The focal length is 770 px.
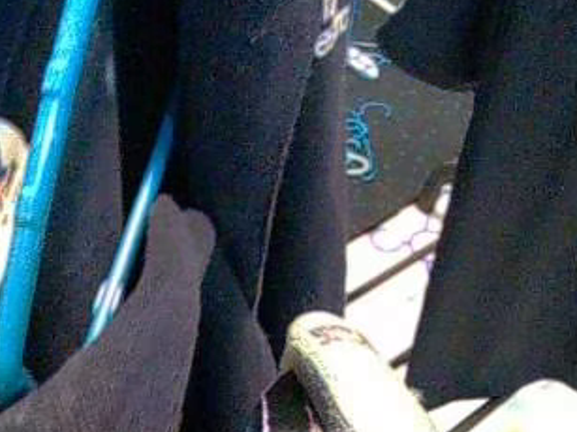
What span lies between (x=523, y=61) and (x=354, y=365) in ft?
1.569

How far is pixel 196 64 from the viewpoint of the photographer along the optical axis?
16.3 cm

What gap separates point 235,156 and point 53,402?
8.9 centimetres

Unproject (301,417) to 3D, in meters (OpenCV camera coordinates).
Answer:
(0.001, 0.023, 0.086)

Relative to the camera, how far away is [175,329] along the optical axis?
0.404ft

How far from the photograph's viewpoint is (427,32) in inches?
22.95

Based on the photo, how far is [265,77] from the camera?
0.164 m

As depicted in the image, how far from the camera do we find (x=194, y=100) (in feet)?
0.550

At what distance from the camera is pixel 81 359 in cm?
10.4

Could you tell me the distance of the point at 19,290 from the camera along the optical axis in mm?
106

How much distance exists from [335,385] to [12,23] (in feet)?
0.275

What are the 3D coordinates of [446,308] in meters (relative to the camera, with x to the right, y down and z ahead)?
(0.143, 0.085, 0.691)

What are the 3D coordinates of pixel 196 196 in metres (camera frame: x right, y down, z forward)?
(-0.022, -0.004, 0.179)

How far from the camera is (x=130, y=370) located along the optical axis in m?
0.106

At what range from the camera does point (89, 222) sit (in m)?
0.138
